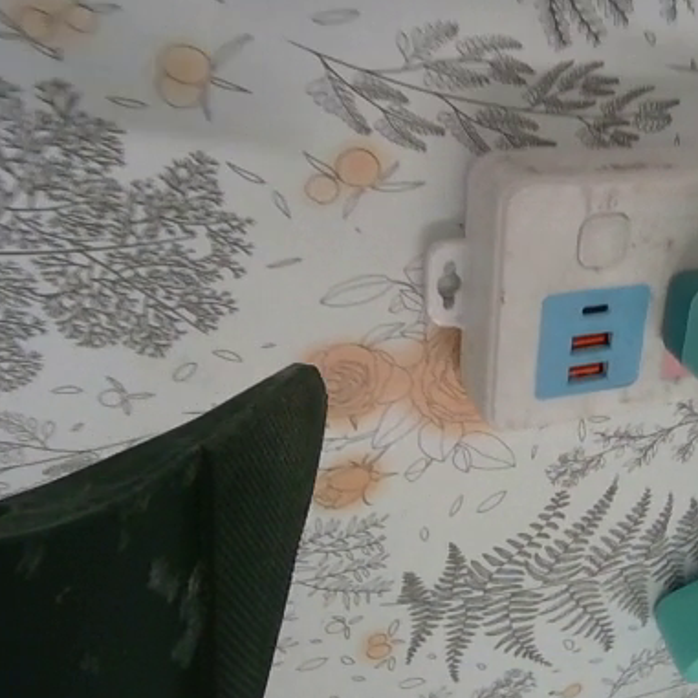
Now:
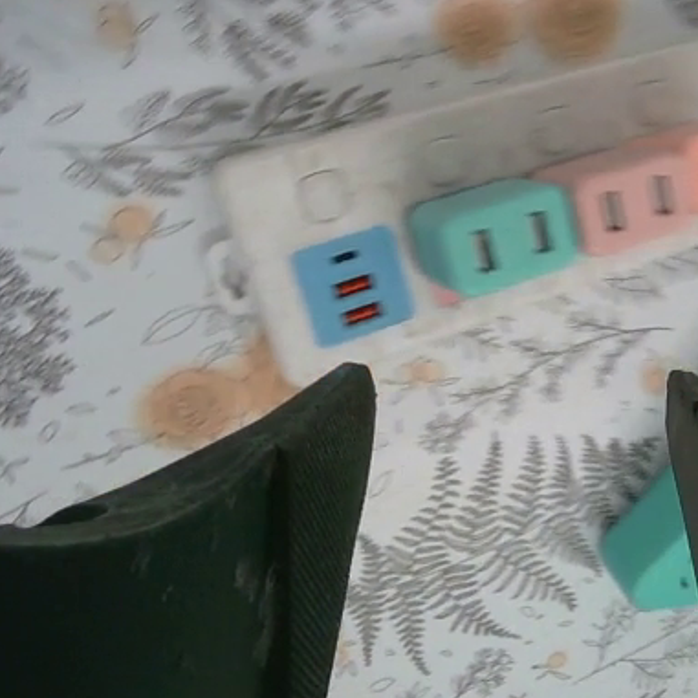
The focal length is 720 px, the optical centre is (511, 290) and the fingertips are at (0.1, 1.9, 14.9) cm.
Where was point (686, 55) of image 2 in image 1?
out of view
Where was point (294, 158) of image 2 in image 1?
[590, 193]
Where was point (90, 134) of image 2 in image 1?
[354, 50]
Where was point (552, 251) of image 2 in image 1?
out of view
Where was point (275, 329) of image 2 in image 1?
[500, 370]
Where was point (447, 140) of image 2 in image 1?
out of view
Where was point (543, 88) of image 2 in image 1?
out of view
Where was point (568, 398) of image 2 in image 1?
[695, 460]
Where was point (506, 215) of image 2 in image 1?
out of view
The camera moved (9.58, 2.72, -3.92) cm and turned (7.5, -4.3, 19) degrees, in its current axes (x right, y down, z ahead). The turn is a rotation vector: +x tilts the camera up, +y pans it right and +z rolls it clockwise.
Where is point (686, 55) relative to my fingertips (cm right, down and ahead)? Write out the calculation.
Match in image 1: out of view, so can't triangulate
Depth: about 27.0 cm
Right of the camera = (x - centre x) * depth / focal length = (686 - 511) * 27.0 / 720 = 6.6 cm
Down from the camera = (y - centre y) * depth / focal length = (55 - 290) * 27.0 / 720 = -8.8 cm
From the fingertips = (right, down, depth) - fingertips = (6.6, -8.8, 27.0) - (0.1, 1.9, 14.9) = (6.5, -10.7, 12.1) cm
If I closed now, would that point be between the fingertips? no
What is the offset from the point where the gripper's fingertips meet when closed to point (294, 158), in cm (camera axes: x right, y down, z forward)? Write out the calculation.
Match in image 1: (590, 193)
Lens distortion: small
With the camera's turn undone = (590, 193) rotated by (-7.5, 4.3, -19) degrees = (623, 256)
Shift in x = 623 - 294 = 329 px
Pixels from centre = 623 - 511 = 112 px
Depth = (focal length * move right - pixels from centre * move ahead) / shift = (720 * 9.58 - 112 * (-3.92)) / 329 = (6897.6 - (-439.04)) / 329 = 7336.64 / 329 = 22.3 cm
Right of the camera = (x - centre x) * depth / focal length = (294 - 511) * 22.3 / 720 = -6.7 cm
Down from the camera = (y - centre y) * depth / focal length = (158 - 290) * 22.3 / 720 = -4.1 cm
From the fingertips = (right, down, depth) - fingertips = (-6.7, -4.1, 22.3) - (0.1, 1.9, 14.9) = (-6.8, -6.0, 7.4) cm
If I closed now, would that point be between the fingertips? no
